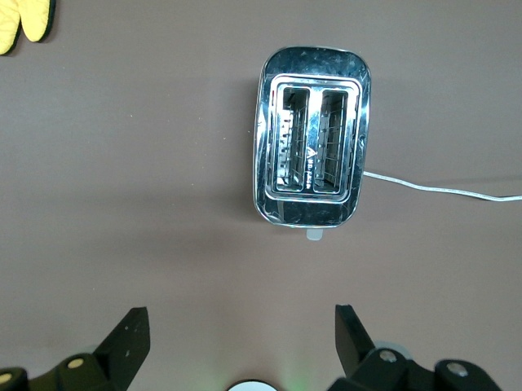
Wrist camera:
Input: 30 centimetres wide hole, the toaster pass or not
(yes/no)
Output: yes
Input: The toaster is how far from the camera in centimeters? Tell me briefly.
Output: Depth: 43.4 centimetres.
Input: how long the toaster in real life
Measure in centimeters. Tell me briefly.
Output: It's 24.3 centimetres long.
